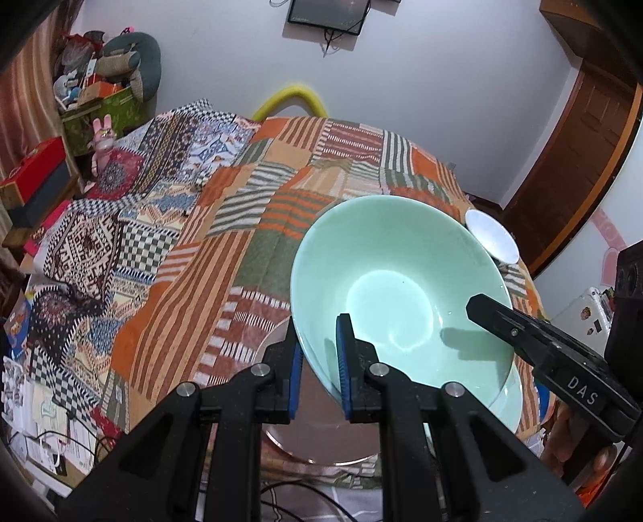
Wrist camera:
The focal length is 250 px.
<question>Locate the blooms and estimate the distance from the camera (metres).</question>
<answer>The camera can't see the blooms from here.</answer>
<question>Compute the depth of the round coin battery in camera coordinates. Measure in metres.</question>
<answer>I can't spot any round coin battery.</answer>
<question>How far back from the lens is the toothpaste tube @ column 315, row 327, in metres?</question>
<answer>No toothpaste tube in view, so I can't say.</answer>
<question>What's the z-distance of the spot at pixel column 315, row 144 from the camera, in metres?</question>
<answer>I'd say 0.677m.</answer>
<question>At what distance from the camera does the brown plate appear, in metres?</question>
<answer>Roughly 0.194m.</answer>
